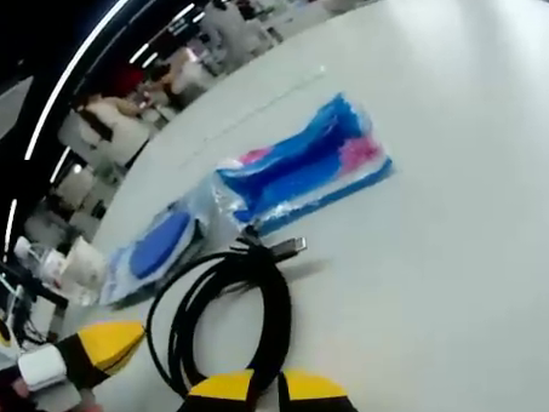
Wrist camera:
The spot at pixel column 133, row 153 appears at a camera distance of 1.860 metres.
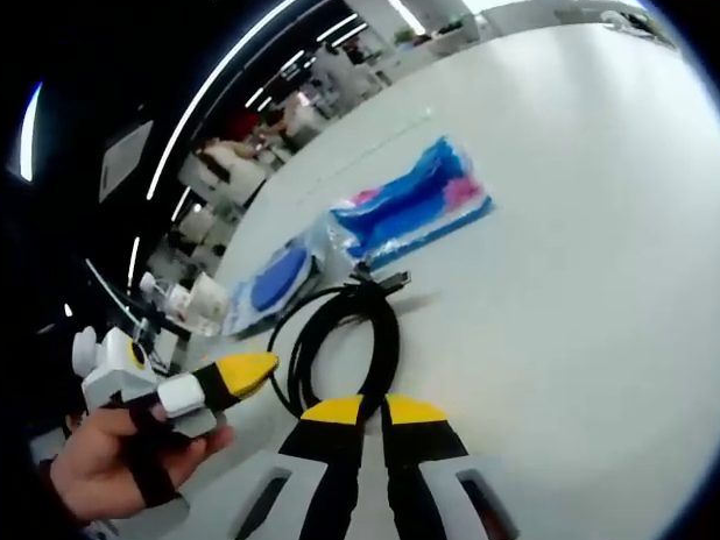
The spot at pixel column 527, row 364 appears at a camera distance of 0.090 metres.
